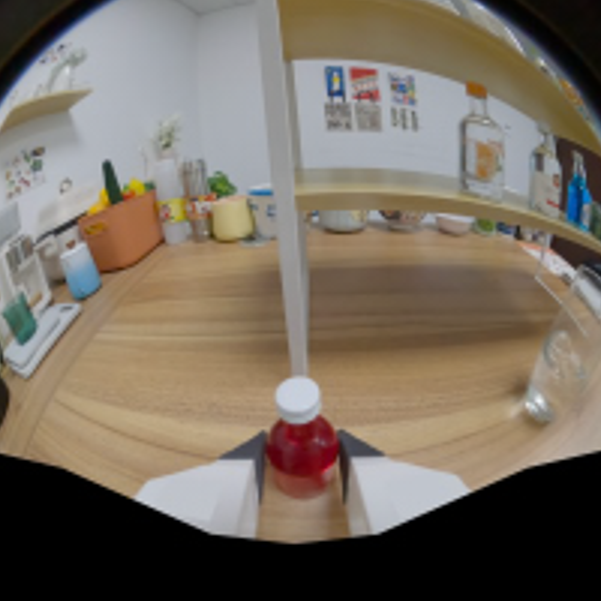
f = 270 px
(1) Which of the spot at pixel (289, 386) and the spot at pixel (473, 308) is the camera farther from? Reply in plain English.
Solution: In this photo, of the spot at pixel (289, 386) and the spot at pixel (473, 308), the more distant one is the spot at pixel (473, 308).
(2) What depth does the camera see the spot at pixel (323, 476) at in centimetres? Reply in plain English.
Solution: The camera depth at the spot at pixel (323, 476) is 11.2 cm.
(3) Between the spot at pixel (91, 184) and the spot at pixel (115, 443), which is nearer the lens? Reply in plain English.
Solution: Of the two, the spot at pixel (115, 443) and the spot at pixel (91, 184), the one nearest the camera is the spot at pixel (115, 443).
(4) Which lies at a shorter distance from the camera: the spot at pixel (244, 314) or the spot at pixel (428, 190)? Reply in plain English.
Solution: Of the spot at pixel (244, 314) and the spot at pixel (428, 190), the camera is closer to the spot at pixel (428, 190).
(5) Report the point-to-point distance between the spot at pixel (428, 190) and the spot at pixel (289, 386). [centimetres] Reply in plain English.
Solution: Straight-line distance, the spot at pixel (428, 190) to the spot at pixel (289, 386): 14.8 cm.
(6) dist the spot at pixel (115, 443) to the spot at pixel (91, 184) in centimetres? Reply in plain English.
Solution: Taking depth into account, the spot at pixel (115, 443) and the spot at pixel (91, 184) are 68.3 cm apart.
